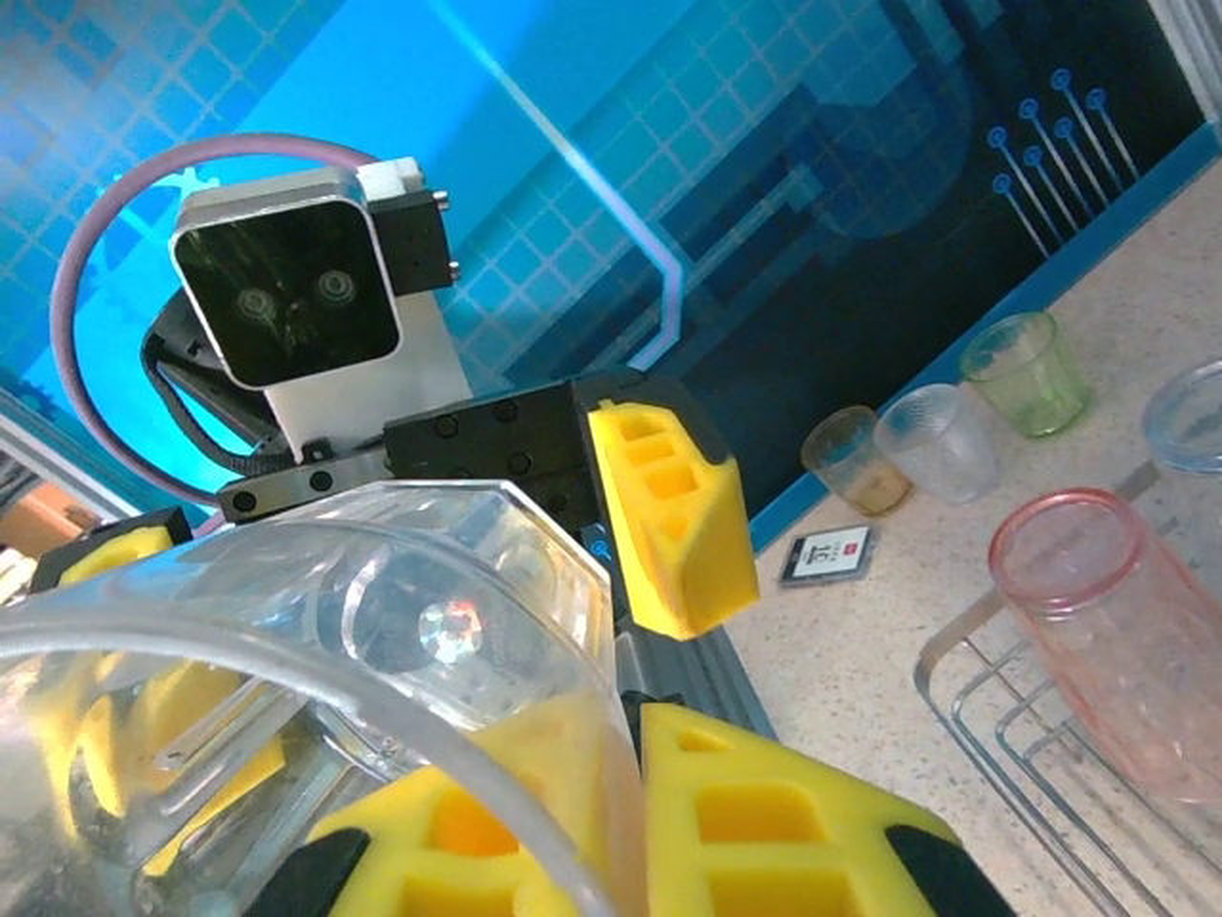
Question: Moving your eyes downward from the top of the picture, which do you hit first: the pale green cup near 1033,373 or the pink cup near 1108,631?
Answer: the pale green cup

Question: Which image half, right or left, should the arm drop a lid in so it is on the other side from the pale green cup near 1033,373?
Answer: left

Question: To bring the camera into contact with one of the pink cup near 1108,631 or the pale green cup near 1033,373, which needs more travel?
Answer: the pale green cup

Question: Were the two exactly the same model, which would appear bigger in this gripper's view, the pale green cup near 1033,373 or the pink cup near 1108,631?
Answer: the pink cup

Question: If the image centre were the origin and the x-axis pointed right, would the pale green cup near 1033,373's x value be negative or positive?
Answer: positive

